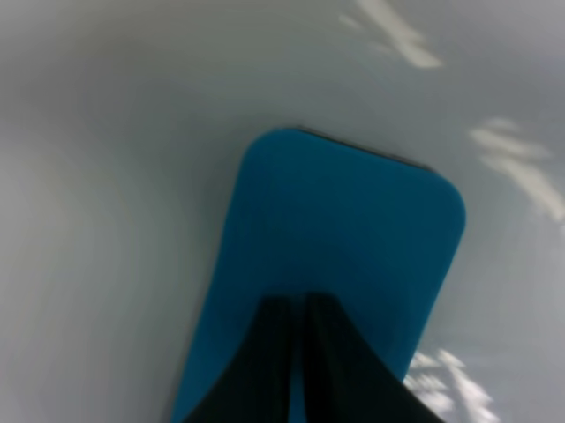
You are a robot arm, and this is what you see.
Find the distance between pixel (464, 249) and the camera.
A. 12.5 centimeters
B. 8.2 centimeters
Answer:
A.
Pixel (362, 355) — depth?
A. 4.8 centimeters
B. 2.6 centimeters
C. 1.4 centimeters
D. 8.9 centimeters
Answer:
D.
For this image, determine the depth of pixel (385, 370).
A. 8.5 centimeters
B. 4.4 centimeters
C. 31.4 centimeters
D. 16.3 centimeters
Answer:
A.
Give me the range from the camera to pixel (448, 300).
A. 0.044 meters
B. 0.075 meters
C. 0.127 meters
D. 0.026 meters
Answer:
C.
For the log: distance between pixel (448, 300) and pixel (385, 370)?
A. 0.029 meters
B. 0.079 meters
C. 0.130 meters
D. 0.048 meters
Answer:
D.
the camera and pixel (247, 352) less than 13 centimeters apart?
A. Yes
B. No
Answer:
A.
